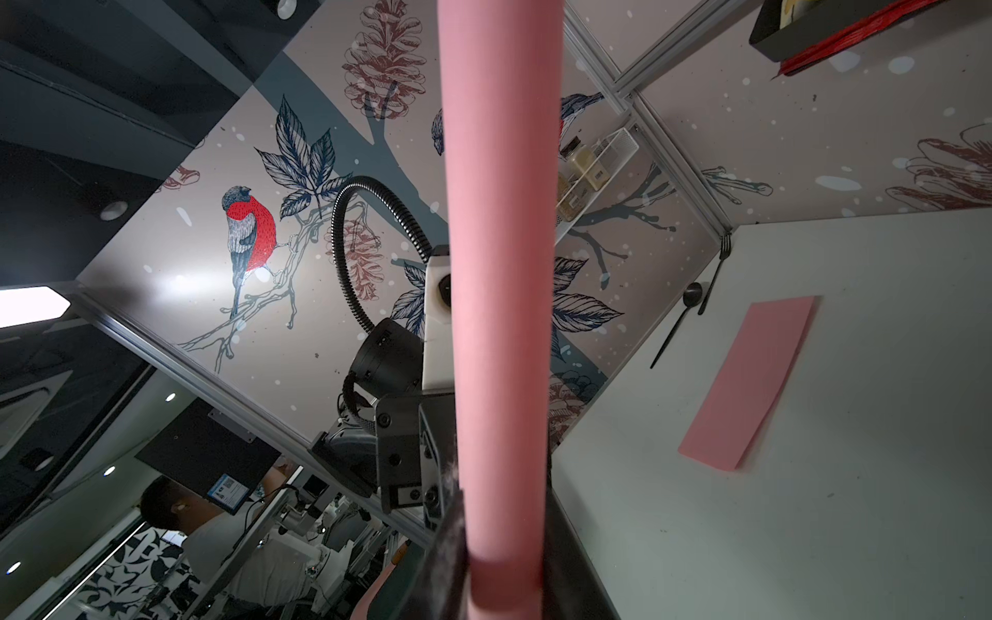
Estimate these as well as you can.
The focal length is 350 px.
Measure the rectangular pink paper sheet for me, longest side.
30.1 cm
